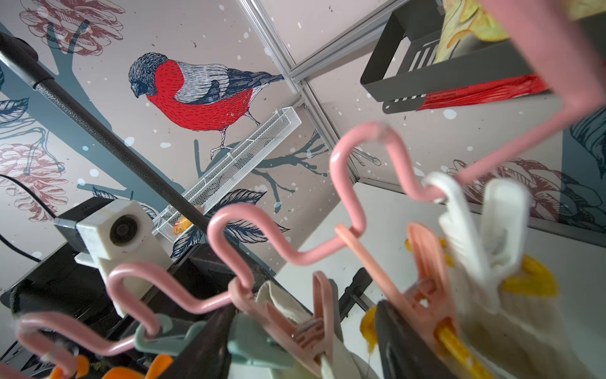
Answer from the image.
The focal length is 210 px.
The teal clothespin at (177, 333) is at a depth of 124 mm.
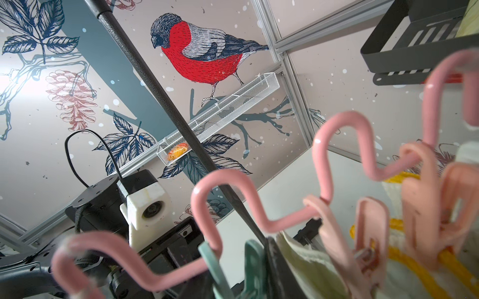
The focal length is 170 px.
The teal clothespin at (213, 265) is at a depth of 72 mm.
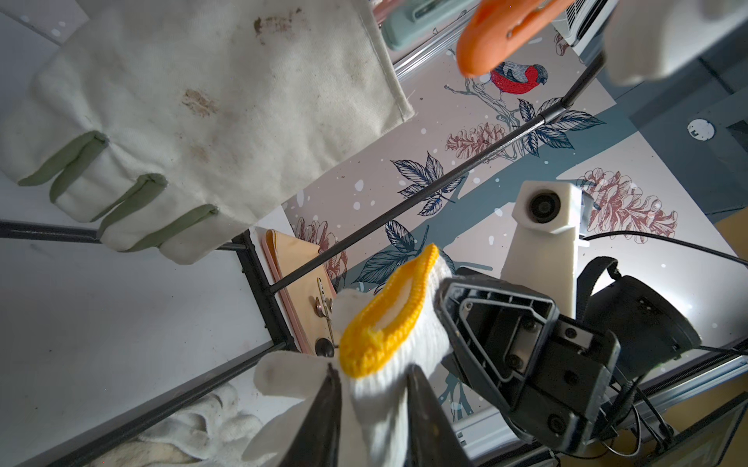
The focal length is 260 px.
The off-white canvas glove at (196, 106) is at a depth of 163 mm.
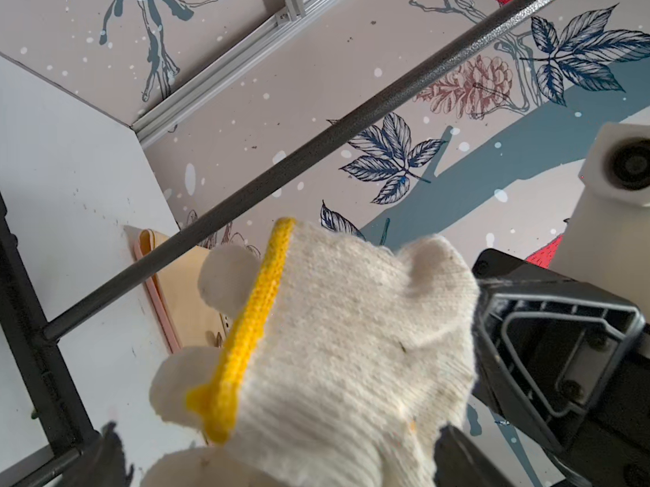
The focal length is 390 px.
The knit glove is at a depth of 102 mm.
